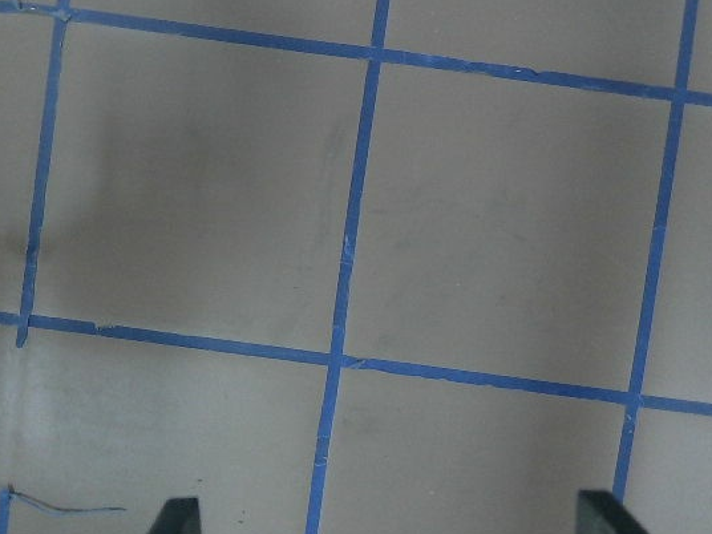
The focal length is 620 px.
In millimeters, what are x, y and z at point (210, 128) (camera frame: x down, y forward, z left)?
(-107, 478, 112)

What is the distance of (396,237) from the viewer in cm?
48.4

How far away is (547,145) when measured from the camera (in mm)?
485

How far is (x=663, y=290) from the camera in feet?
1.608

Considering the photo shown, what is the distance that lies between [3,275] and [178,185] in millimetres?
156

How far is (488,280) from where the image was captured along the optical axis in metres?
0.487

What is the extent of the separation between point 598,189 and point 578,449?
0.675 ft

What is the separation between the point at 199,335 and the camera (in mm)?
482

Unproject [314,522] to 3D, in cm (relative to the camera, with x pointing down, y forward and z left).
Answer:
(20.5, 48.8, 3.3)

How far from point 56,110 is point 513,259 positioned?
373 mm

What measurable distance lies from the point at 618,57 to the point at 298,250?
0.288 m

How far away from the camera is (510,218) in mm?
486

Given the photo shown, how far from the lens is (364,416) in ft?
1.597

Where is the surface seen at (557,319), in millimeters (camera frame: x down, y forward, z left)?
(41, 489, -158)

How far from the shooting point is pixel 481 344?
0.488 m

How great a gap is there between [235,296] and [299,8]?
0.227 meters

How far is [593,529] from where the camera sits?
0.135 metres

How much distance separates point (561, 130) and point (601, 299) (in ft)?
0.443
